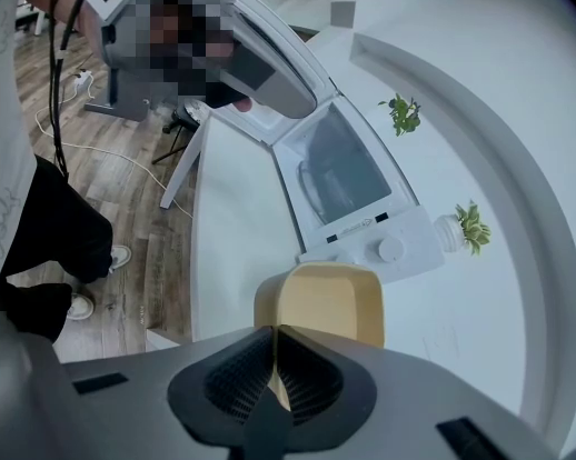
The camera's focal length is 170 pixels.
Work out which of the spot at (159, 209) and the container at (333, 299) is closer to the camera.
The container at (333, 299)
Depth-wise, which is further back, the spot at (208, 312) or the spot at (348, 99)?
The spot at (348, 99)
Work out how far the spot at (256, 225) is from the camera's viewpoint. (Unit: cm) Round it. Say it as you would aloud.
Thirty centimetres
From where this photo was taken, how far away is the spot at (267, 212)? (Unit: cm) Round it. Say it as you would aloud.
Thirty-four centimetres
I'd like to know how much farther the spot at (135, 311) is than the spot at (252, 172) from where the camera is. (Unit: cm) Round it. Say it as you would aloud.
Seventeen centimetres
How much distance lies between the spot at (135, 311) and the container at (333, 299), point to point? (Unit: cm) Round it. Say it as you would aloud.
Eighty-eight centimetres
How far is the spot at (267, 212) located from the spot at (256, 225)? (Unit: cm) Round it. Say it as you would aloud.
Five centimetres
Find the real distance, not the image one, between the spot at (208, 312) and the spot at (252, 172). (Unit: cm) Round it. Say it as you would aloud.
Thirty centimetres
